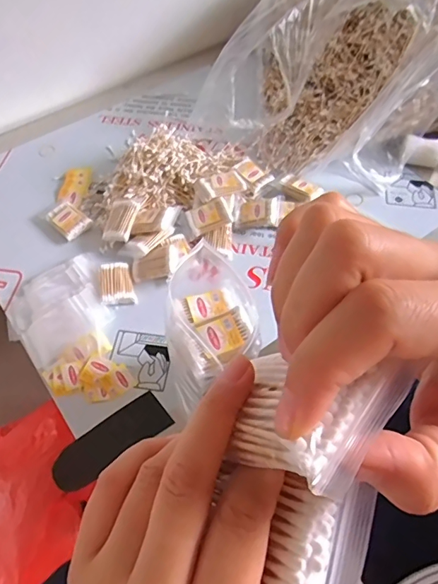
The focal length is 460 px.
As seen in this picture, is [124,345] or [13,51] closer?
[124,345]

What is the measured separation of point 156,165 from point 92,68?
0.376 meters

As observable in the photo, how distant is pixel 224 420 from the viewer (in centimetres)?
17.1

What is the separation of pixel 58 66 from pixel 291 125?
0.519 meters

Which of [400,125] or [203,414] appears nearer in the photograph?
[203,414]

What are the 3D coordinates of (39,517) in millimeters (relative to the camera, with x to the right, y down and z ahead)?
(-284, 359, 732)

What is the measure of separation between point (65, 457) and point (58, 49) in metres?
0.833

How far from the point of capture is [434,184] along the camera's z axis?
0.954 m

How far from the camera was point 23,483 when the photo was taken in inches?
29.95

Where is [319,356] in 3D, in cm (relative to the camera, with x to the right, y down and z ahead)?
(2.8, 1.8, 12.7)

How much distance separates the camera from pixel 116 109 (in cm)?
104.8

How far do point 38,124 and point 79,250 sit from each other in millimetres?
406

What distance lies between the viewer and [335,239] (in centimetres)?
13.3

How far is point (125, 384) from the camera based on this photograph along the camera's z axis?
681 mm

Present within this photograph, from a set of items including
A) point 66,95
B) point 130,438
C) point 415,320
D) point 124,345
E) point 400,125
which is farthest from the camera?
point 66,95

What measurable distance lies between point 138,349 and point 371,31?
0.824 meters

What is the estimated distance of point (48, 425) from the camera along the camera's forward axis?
85.0 centimetres

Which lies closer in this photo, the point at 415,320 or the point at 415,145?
the point at 415,320

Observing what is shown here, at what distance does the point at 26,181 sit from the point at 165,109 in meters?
0.354

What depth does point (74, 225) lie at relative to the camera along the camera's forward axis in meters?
0.829

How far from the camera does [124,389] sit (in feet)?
2.220

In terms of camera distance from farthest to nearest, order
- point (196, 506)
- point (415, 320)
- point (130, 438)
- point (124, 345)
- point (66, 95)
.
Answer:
point (66, 95) > point (124, 345) > point (130, 438) > point (196, 506) > point (415, 320)

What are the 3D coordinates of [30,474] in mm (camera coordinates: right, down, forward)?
(-316, 304, 770)
